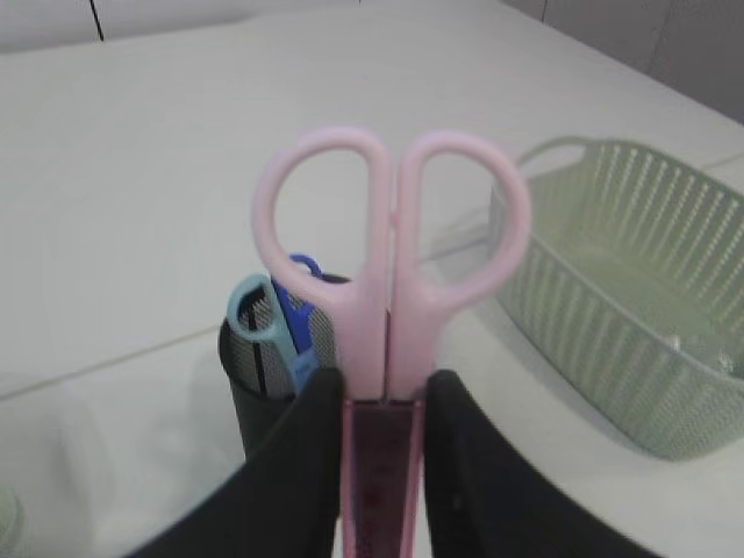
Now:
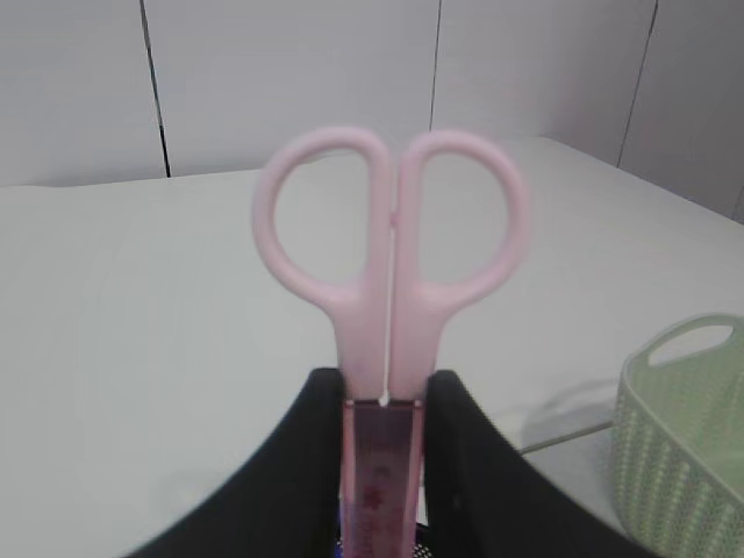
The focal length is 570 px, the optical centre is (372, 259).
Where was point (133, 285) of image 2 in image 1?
[89, 148]
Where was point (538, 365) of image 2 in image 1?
[447, 196]
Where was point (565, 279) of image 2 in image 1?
[477, 127]
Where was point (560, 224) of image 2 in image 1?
[478, 79]
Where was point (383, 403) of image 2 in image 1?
moved
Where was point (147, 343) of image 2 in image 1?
[112, 195]
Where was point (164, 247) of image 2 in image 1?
[111, 113]
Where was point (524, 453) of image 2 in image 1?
[431, 259]
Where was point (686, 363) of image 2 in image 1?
[548, 178]
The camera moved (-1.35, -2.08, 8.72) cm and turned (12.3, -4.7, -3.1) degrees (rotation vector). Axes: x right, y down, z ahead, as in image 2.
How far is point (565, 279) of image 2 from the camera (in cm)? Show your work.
Match in image 1: (477, 127)
Lens distortion: small
Corrected for the turn = (477, 127) rotated by (-12.3, 4.7, 3.1) degrees = (527, 257)
Disparity in x = 527 - 565 = -38 px
Pixels from centre = 527 - 372 = 155 px
Depth = (focal length * move right - pixels from centre * move ahead) / disparity = (570 * (-1.35) - 155 * 8.72) / (-38) = (-769.5 - 1351.6) / (-38) = -2121.1 / (-38) = 55.8 cm
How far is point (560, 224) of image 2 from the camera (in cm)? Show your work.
Match in image 1: (478, 79)
Lens distortion: small
Corrected for the turn = (478, 79) rotated by (-12.3, 4.7, 3.1) degrees = (528, 212)
Disparity in x = 528 - 560 = -32 px
Pixels from centre = 528 - 372 = 156 px
Depth = (focal length * move right - pixels from centre * move ahead) / disparity = (570 * (-1.35) - 156 * 8.72) / (-32) = (-769.5 - 1360.32) / (-32) = -2129.82 / (-32) = 66.6 cm
